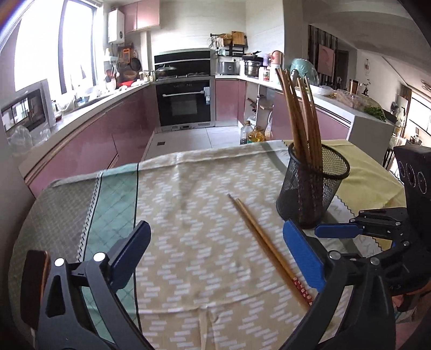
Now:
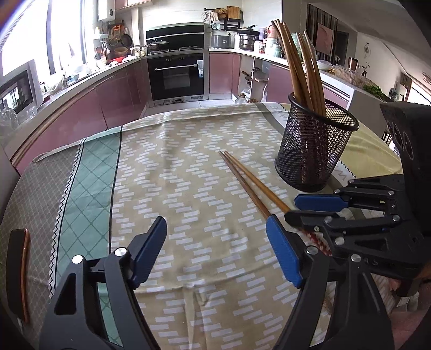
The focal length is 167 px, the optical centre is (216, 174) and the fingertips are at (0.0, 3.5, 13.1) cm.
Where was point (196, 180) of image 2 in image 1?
[208, 221]
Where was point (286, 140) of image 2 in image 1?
[286, 184]
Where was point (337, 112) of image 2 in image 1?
[333, 157]
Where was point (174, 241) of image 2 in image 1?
[190, 272]
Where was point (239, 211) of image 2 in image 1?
[244, 248]
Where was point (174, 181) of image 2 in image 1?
[189, 222]
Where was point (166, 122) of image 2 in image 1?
[179, 164]
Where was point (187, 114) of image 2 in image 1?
[197, 156]
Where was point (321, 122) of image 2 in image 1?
[316, 171]
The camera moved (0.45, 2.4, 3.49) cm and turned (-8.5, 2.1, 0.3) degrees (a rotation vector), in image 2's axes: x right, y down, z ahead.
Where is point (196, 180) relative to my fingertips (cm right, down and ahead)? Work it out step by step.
Match in image 1: (208, 221)
Lens distortion: too large to triangulate
Depth ≈ 19.4 cm
Right of the camera = (x − centre x) × depth / focal length = (196 − 216) × 19.4 / 167 = -2.3 cm
Down from the camera = (y − centre y) × depth / focal length = (180 − 174) × 19.4 / 167 = 0.7 cm
From the fingertips = (right, down, depth) − fingertips = (-2.3, 0.7, 19.4) − (0.0, 3.5, 13.1) = (-2.3, -2.8, 6.3) cm
Is that point where the fingertips would close? no
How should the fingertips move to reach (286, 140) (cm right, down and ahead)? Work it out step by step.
Match in image 1: (286, 184)
Lens distortion: too large to triangulate
Depth ≈ 18.1 cm
Right of the camera ≈ 8.2 cm
Down from the camera ≈ -4.0 cm
From the fingertips = (right, down, depth) − fingertips = (8.2, -4.0, 18.1) − (0.0, 3.5, 13.1) = (8.2, -7.5, 5.0) cm
Is that point where the fingertips would close? no
